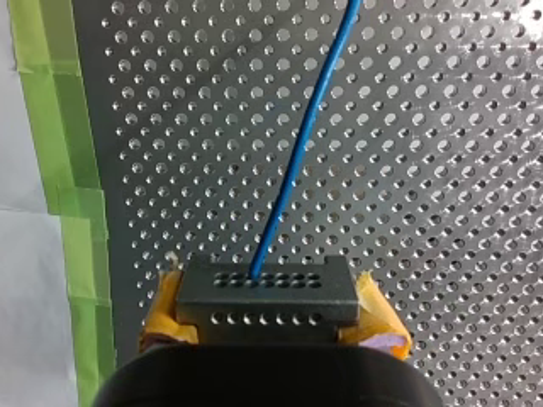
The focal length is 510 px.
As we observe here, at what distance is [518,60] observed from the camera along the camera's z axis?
1.194 feet

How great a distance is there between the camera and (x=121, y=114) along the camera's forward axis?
0.400m

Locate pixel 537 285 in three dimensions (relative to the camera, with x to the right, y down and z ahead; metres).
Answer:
(0.217, 0.067, 0.423)

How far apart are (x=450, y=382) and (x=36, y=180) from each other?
0.405m

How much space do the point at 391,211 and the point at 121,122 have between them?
0.738ft

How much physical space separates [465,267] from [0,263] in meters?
0.411

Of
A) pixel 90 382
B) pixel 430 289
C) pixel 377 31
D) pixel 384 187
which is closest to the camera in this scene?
pixel 377 31

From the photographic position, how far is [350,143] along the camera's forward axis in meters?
0.393

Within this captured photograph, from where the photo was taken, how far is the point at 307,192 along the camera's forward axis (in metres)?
0.415

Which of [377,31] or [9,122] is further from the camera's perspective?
[9,122]

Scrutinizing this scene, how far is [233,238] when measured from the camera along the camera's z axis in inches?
17.06

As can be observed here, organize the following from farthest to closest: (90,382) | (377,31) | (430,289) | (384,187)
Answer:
(90,382) → (430,289) → (384,187) → (377,31)

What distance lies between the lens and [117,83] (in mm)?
392

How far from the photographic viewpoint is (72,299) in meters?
0.468

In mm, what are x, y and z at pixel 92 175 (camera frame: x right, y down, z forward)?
(-148, -23, 421)

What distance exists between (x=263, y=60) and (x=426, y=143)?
0.136 metres

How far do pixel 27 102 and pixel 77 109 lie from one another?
0.131ft

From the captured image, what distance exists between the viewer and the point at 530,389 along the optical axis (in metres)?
0.461

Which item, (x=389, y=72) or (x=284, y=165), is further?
(x=284, y=165)

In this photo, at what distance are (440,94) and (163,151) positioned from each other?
21.4cm

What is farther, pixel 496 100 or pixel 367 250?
pixel 367 250

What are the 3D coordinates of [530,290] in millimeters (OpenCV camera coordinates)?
(214, 73, 428)

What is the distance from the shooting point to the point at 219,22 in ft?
1.213
